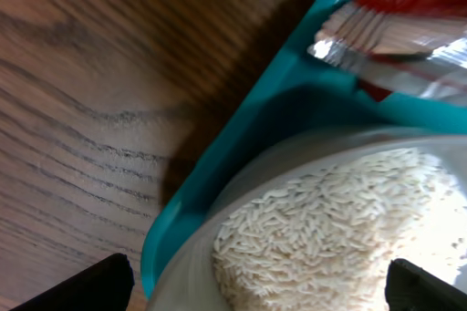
(1) For a narrow frame that holds only half the photo, right or left, which half should go in so the silver foil wrapper at (464, 62) is excluded?
Solution: Left.
(2) If you push the silver foil wrapper at (464, 62) sideways from its right side, as seen from the camera, does it move toward the gripper or away from the gripper?
Solution: Toward the gripper.
